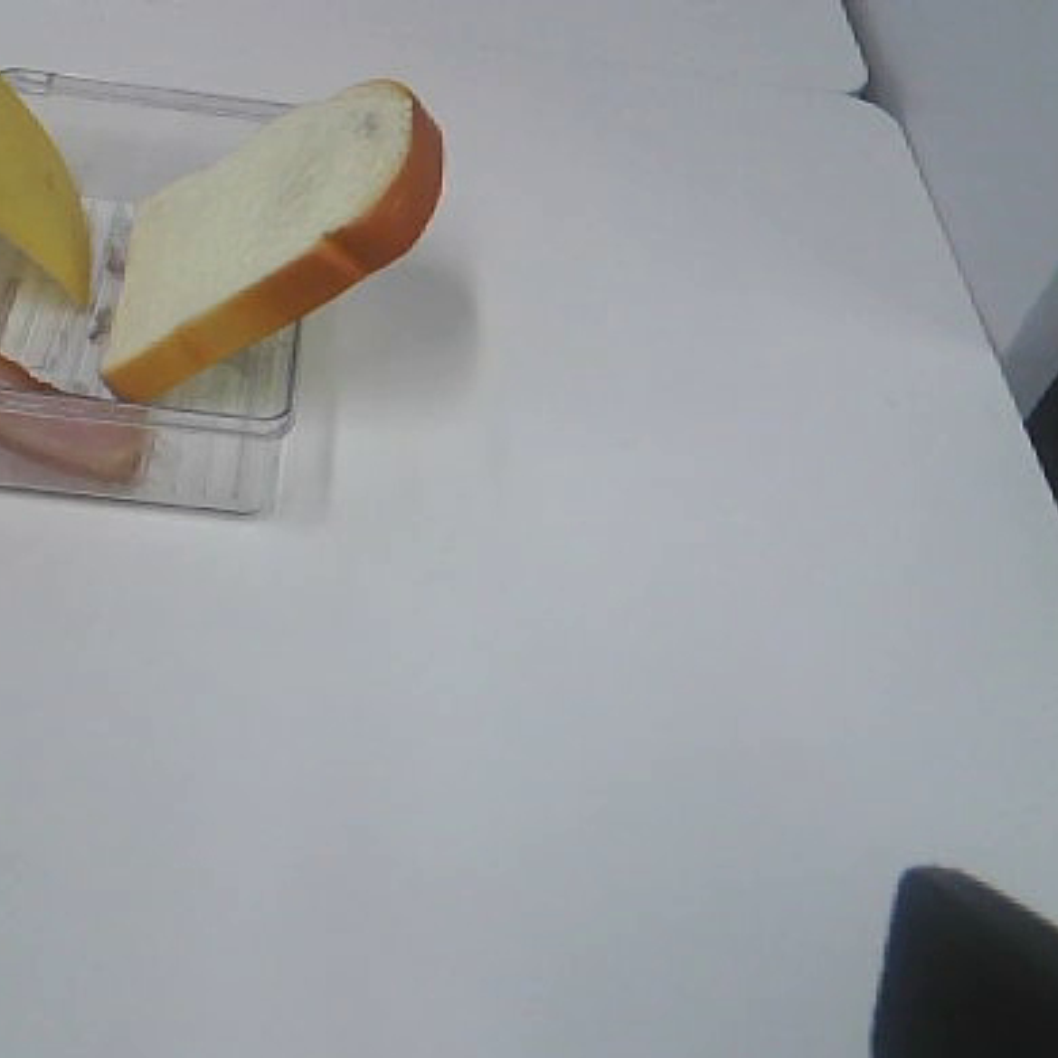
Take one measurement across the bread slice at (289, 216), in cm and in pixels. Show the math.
Real size ~ 13.0 cm
Edge pixels: (112, 323), (437, 128)
Size in pixels = sqrt((437 - 112)**2 + (323 - 128)**2) = 379 px
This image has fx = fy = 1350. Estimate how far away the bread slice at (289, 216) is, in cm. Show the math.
Depth = focal length * real size / size in pixels = 1350 * 13.0 / 379 = 46.3 cm
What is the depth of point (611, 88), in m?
0.649
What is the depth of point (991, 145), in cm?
56.8
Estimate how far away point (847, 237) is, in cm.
58.7
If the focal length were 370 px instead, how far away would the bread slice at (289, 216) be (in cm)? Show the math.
Depth = focal length * real size / size in pixels = 370 * 13.0 / 379 = 12.7 cm
